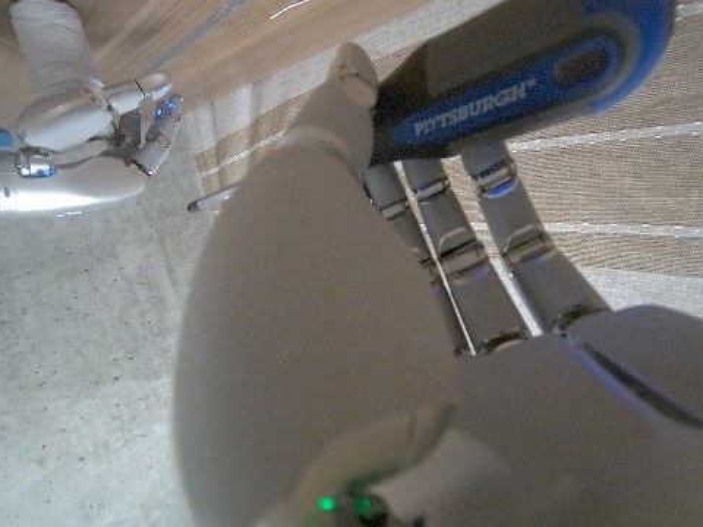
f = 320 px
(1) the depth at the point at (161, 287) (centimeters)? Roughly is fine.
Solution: 91 centimeters
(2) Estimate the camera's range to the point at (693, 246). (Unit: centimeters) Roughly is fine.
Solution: 39 centimeters
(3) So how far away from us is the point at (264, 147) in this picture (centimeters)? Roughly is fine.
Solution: 76 centimeters
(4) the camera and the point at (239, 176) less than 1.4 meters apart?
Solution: yes
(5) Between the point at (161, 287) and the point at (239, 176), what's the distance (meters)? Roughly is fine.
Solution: 0.37 meters
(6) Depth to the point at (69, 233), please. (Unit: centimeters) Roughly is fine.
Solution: 77 centimeters
